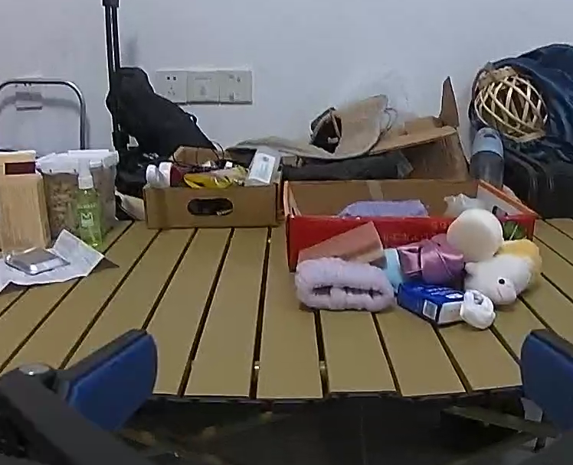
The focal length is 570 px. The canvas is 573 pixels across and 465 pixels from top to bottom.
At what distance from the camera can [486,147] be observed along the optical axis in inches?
42.87

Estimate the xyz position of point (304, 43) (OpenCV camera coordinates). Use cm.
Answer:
(4.1, -48.0, 140.5)

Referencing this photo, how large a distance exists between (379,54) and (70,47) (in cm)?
82.5

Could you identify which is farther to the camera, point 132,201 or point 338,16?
point 338,16

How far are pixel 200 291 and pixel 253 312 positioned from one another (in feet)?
0.299

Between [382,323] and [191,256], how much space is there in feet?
1.027

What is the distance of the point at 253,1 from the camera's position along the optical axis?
1377 mm

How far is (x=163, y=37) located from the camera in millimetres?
1404

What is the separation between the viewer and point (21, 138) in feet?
4.813

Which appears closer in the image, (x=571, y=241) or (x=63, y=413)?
(x=63, y=413)

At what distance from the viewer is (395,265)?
0.632m

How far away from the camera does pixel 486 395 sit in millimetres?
432

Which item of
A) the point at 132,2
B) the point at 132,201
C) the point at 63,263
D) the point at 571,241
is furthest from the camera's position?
the point at 132,2

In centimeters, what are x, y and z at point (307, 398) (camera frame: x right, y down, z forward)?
(1.5, 13.2, 44.1)

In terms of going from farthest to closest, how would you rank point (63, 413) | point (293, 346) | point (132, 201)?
point (132, 201) > point (293, 346) > point (63, 413)

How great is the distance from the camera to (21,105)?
1.444m

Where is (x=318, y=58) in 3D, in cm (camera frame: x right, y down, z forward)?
(7.7, -44.4, 141.4)

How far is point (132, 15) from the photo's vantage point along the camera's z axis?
4.552 feet

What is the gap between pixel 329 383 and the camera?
45.8 centimetres

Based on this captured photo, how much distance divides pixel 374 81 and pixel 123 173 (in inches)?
26.90

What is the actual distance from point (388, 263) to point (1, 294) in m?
0.466

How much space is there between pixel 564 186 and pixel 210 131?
2.897ft
